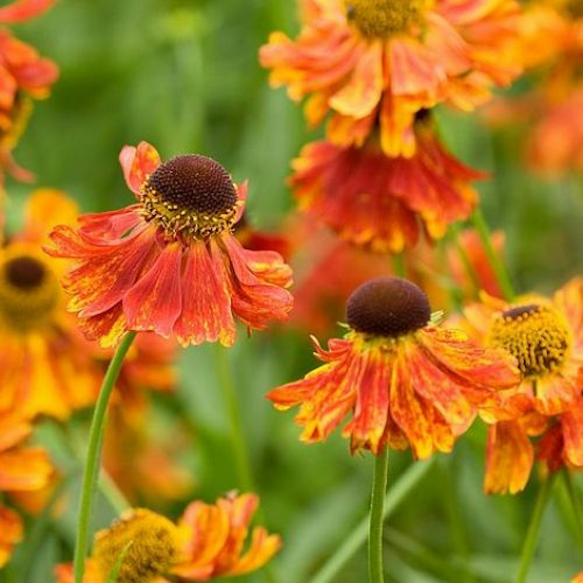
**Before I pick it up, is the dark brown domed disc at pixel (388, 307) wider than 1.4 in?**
No.

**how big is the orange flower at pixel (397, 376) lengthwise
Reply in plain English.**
Lengthwise, the orange flower at pixel (397, 376) comes in at around 2.0 in.

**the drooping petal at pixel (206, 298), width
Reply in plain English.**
In reality, the drooping petal at pixel (206, 298) is 0.4 in wide.

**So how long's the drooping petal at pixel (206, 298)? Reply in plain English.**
The span of the drooping petal at pixel (206, 298) along its longest direction is 0.8 in.

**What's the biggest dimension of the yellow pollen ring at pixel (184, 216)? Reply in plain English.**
In the real world, the longest dimension of the yellow pollen ring at pixel (184, 216) is about 0.8 in.

